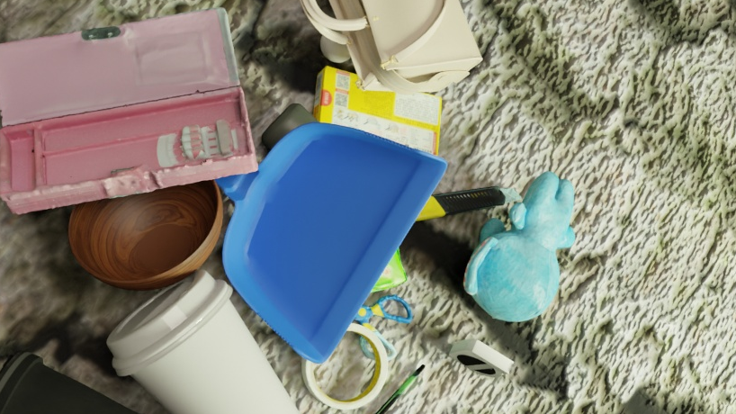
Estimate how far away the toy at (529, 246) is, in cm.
96.6
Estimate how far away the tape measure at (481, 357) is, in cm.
95.2
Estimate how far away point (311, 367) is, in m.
0.889
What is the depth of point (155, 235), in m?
0.765
